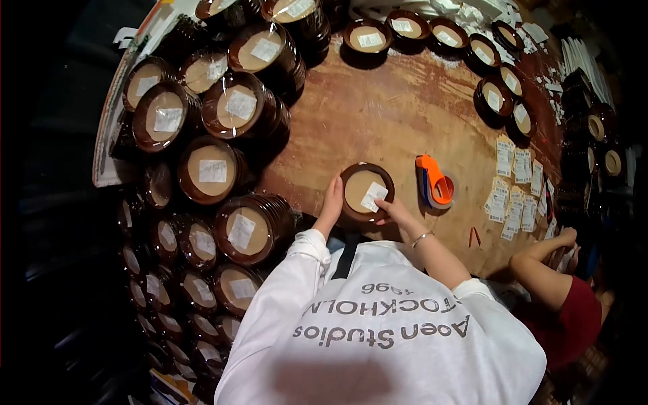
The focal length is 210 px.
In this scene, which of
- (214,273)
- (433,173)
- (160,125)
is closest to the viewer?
(160,125)

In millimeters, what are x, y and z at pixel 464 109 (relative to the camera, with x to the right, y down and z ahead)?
(427, -312, 531)

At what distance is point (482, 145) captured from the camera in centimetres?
53.9

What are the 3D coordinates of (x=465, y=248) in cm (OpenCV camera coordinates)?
(44.0, 14.7, 58.4)

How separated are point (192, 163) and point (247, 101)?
178mm

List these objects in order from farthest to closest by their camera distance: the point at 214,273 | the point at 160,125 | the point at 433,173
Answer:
1. the point at 433,173
2. the point at 214,273
3. the point at 160,125

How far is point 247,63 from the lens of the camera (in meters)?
0.366

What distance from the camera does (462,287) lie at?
0.972 feet

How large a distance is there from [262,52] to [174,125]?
0.254m

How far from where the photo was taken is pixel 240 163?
1.312ft

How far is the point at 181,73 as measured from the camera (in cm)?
32.4

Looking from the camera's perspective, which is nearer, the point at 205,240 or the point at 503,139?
the point at 205,240

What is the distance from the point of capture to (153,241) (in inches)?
17.51

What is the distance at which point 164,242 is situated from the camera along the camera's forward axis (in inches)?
18.05

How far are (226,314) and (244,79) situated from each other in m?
0.552

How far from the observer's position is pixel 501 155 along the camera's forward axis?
53.7cm

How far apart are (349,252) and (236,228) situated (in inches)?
10.84

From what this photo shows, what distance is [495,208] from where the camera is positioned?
0.557 metres

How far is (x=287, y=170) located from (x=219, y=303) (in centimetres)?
41.6

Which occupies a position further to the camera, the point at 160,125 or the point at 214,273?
the point at 214,273

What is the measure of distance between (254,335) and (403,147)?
570 mm

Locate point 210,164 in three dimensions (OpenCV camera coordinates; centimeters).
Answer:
(-27.7, -8.8, 39.8)

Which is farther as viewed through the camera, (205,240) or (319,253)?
(205,240)
